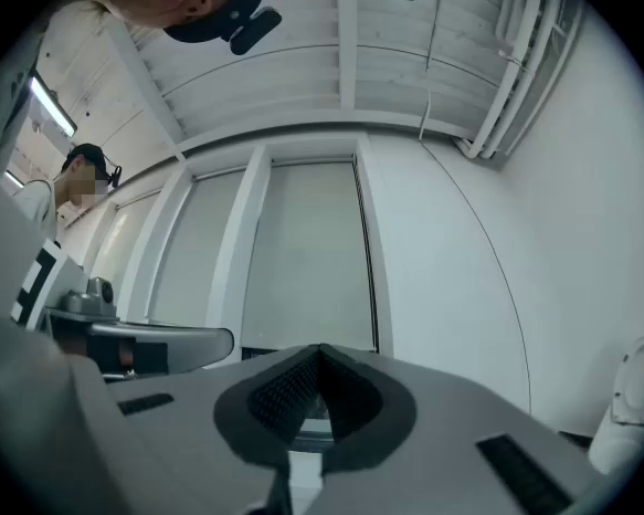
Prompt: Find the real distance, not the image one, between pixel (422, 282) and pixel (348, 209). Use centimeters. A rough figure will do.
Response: Approximately 67 centimeters

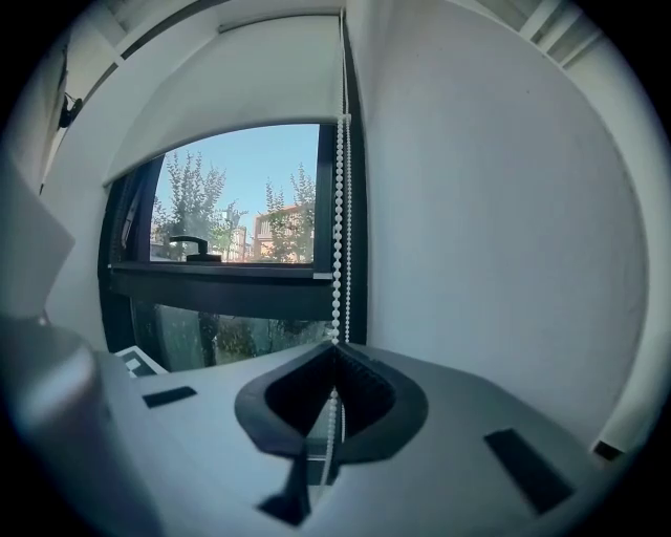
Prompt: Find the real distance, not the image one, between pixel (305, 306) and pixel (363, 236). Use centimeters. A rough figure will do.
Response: Approximately 15 centimeters

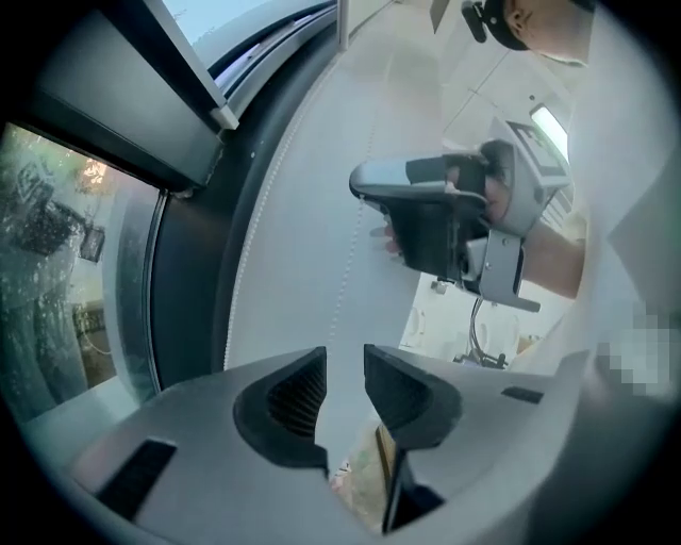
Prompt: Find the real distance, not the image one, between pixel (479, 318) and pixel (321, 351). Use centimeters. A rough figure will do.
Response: Approximately 227 centimeters

